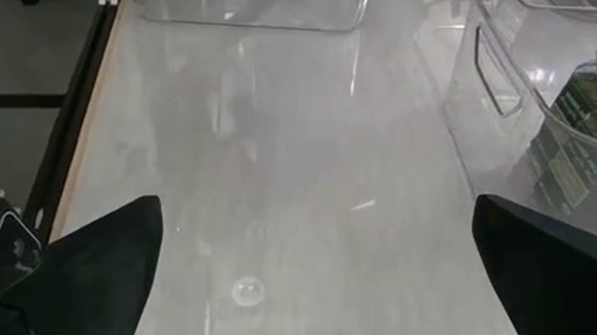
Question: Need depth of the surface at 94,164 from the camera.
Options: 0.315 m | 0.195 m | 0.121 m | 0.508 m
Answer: 0.315 m

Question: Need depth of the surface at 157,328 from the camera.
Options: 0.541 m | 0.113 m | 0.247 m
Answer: 0.247 m

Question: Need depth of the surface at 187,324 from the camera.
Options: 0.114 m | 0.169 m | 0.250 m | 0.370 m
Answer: 0.250 m

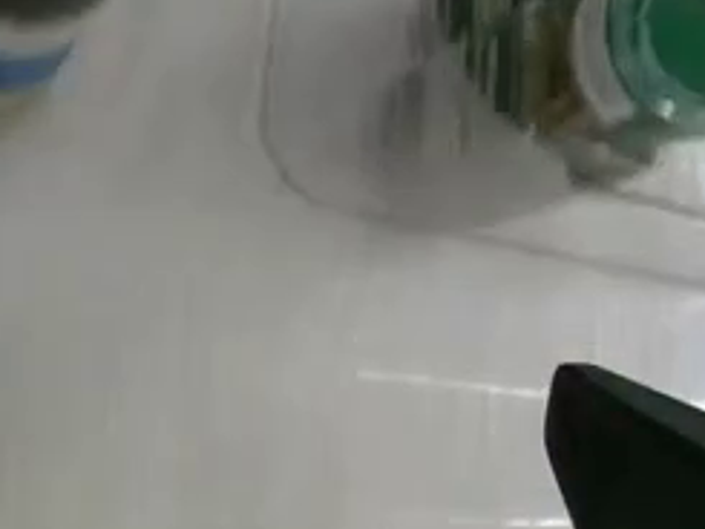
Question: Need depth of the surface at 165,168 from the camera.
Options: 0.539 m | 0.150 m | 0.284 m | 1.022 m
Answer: 0.284 m

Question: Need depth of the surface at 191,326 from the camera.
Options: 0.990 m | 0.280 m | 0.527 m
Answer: 0.280 m

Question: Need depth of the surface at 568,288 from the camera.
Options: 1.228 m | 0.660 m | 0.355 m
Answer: 0.355 m

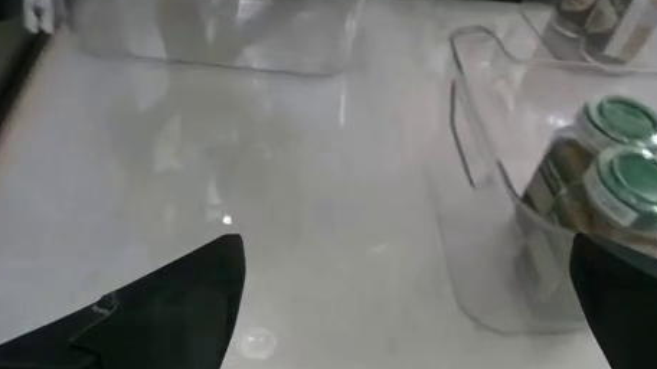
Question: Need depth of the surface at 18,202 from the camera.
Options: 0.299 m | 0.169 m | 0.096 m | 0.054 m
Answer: 0.299 m

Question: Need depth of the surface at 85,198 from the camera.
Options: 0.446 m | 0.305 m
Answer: 0.305 m

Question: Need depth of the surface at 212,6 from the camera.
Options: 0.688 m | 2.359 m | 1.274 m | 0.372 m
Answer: 0.372 m

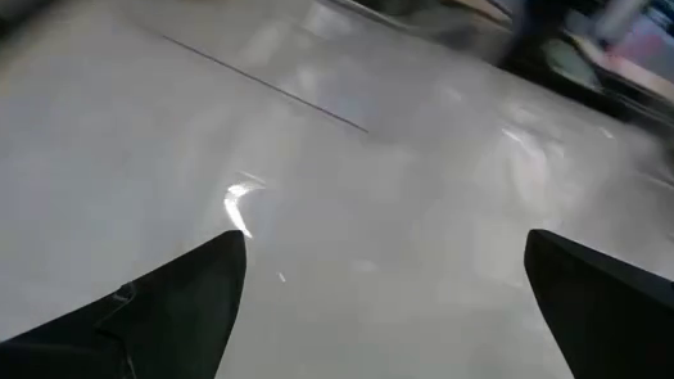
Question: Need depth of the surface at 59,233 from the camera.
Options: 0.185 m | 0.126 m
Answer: 0.185 m

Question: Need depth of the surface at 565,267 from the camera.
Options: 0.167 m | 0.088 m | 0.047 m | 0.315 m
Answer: 0.088 m

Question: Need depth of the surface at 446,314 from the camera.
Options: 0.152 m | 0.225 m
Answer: 0.225 m

